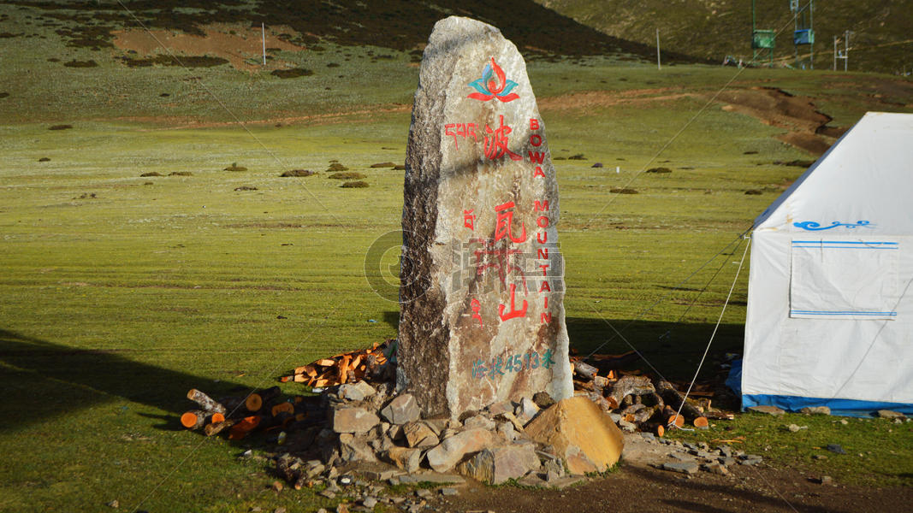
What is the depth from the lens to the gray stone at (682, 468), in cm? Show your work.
Opposite edges: (661, 465), (699, 468)
Physical size across the view ≈ 38.6 cm
Size in pixels = √((699 - 661)² + (468 - 465)²) = 38 px
Focal length ≈ 760 px
Distance = focal length · physical size / size in pixels = 760 · 38.6 / 38 = 772.0 cm
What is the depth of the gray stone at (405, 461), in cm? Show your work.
Opposite edges: (384, 455), (421, 455)
Physical size across the view ≈ 36.4 cm
Size in pixels = 421 - 384 = 37 px
Distance = focal length · physical size / size in pixels = 760 · 36.4 / 37 = 747.7 cm
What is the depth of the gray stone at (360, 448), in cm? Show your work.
Opposite edges: (339, 449), (372, 449)
Physical size across the view ≈ 33.4 cm
Size in pixels = 372 - 339 = 33 px
Distance = focal length · physical size / size in pixels = 760 · 33.4 / 33 = 769.2 cm
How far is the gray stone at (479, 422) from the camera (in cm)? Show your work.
Opposite edges: (464, 421), (495, 423)
Physical size across the view ≈ 32.8 cm
Size in pixels = √((495 - 464)² + (423 - 421)²) = 31 px
Distance = focal length · physical size / size in pixels = 760 · 32.8 / 31 = 804.1 cm
